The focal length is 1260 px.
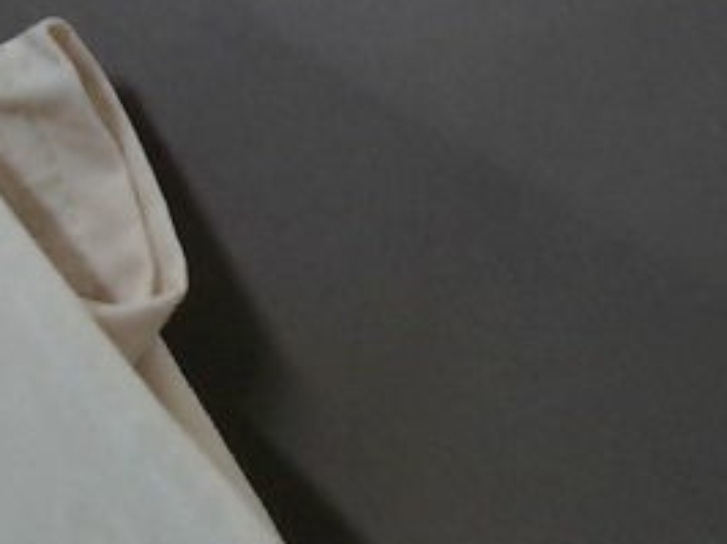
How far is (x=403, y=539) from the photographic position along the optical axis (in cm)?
21.1

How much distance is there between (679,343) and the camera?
0.200 m

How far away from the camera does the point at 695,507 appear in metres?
0.202

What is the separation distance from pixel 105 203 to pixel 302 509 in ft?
0.198

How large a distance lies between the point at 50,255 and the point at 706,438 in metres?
0.108

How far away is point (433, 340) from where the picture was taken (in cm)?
20.8

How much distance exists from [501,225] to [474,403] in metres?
0.029

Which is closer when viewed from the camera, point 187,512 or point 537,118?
point 187,512

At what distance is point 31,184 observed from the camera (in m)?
0.207

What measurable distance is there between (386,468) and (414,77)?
2.52 inches

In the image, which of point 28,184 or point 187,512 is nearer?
point 187,512

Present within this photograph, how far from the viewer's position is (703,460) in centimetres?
20.1

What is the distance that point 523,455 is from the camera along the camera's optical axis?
20.7 cm

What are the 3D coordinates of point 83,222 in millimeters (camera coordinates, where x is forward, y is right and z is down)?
(207, -46, -8)

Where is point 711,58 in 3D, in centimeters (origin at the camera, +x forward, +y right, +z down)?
(19.5, 5.4, -3.3)

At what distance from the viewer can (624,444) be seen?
203 millimetres

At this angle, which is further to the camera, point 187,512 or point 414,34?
point 414,34

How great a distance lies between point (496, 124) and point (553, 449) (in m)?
0.052

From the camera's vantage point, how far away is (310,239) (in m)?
0.211

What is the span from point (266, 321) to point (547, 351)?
4.7 centimetres

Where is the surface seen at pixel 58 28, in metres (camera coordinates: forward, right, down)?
(0.210, -0.052, -0.041)
